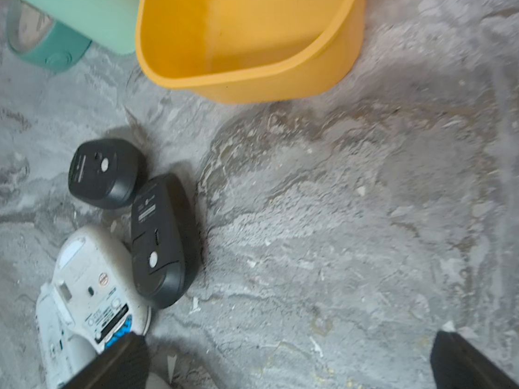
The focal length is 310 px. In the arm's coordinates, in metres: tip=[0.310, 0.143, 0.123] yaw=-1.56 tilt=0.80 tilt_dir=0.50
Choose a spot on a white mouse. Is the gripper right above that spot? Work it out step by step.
White mouse: at (91, 281)
Going straight down, the gripper lands at: (371, 297)
Error right in the picture: about -0.222 m
Error up in the picture: about 0.000 m
Picture right, in the arm's axes = (cos(yaw), sin(yaw)) = (cos(-1.56), sin(-1.56)) = (0.011, -1.000)
Picture up, in the arm's axes = (-sin(yaw), cos(yaw)) = (1.000, 0.011)
Move = error right * picture right + error up * picture up = -0.222 * (0.011, -1.000) + 0.000 * (1.000, 0.011) = (-0.002, 0.222) m
New position = tip + move = (0.310, 0.143) + (-0.002, 0.222) = (0.308, 0.365) m
Distance to move = sqrt((-0.002)^2 + 0.222^2) = 0.222 m
Lined up (within 0.02 m)? 0.222 >= 0.02, so no
